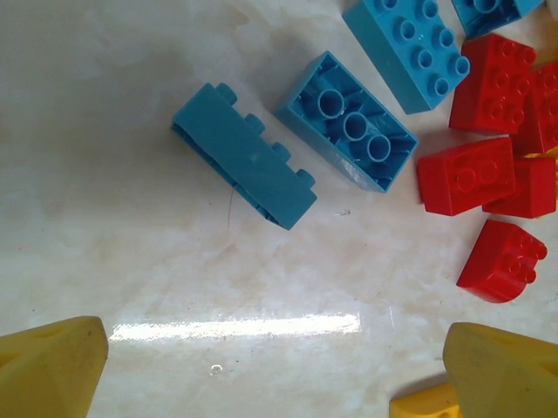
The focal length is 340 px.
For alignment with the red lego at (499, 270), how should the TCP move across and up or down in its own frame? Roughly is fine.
Right: 13 centimetres, then down: 5 centimetres
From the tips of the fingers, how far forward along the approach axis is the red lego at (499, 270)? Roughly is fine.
10 centimetres
